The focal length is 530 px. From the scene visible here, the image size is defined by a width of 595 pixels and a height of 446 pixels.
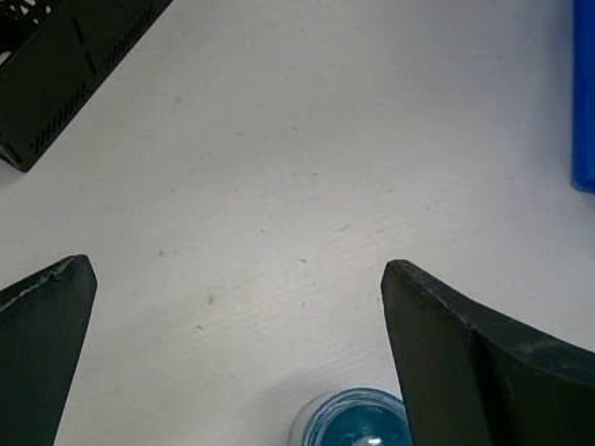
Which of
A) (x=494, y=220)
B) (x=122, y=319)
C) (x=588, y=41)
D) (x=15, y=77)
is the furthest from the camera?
(x=588, y=41)

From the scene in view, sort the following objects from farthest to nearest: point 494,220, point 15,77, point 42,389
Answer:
point 494,220, point 15,77, point 42,389

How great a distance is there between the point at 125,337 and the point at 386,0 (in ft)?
1.090

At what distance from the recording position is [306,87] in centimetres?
40.2

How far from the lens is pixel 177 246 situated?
349 millimetres

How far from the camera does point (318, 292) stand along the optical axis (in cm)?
35.0

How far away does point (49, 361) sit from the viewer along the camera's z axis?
0.384ft

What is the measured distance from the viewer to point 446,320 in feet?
0.335

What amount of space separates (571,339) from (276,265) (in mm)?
199

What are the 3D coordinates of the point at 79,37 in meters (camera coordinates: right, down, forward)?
(-0.140, -0.119, 0.326)

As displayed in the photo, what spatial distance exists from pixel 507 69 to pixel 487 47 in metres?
0.024

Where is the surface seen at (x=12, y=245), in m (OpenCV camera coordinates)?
(-0.187, 0.015, 0.335)

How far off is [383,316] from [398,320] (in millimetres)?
218

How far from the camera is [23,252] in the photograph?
334 mm

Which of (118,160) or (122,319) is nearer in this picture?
(122,319)

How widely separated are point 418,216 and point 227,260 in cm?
13.6

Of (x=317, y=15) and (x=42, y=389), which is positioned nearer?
(x=42, y=389)

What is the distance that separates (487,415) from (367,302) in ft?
0.882

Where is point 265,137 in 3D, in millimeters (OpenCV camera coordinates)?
(-23, -62, 383)

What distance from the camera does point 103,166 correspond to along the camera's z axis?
360 mm

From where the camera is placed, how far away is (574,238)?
0.387 metres

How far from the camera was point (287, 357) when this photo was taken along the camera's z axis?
1.097 feet

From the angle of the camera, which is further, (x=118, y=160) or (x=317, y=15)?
(x=317, y=15)
